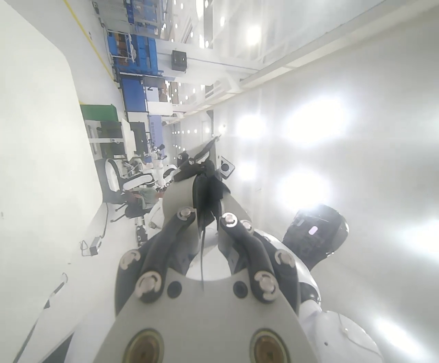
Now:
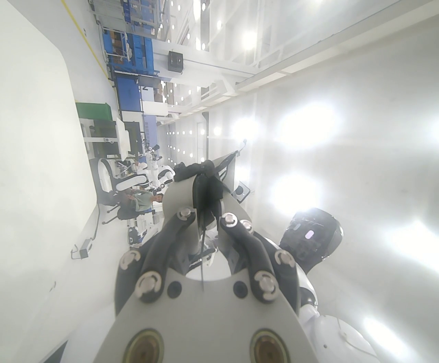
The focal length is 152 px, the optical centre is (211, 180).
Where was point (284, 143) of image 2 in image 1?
[290, 139]
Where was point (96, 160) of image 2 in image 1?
[103, 160]
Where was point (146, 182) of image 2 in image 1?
[152, 181]
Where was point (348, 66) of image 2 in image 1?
[357, 57]
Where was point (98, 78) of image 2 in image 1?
[104, 80]
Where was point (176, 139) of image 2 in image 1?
[181, 138]
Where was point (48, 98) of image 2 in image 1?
[52, 100]
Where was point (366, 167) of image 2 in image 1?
[377, 163]
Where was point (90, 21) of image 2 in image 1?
[95, 24]
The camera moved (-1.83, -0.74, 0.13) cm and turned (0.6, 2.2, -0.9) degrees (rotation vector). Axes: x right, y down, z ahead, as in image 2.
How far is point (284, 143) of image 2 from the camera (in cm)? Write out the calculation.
Same point in image 1: (290, 139)
Lens distortion: small
With the camera's turn undone = (290, 139) rotated by (-0.6, -2.2, 0.9) degrees = (283, 143)
Parallax in x = 283 − 284 = -1 px, too small to triangulate
Depth ≈ 482.4 cm
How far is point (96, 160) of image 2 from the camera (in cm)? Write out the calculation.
Same point in image 1: (103, 160)
Lens distortion: small
With the camera's turn undone = (103, 160) rotated by (-0.6, -2.2, 0.9) degrees = (94, 159)
Parallax in x = 94 − 96 = -2 px, too small to triangulate
Depth ≈ 221.6 cm
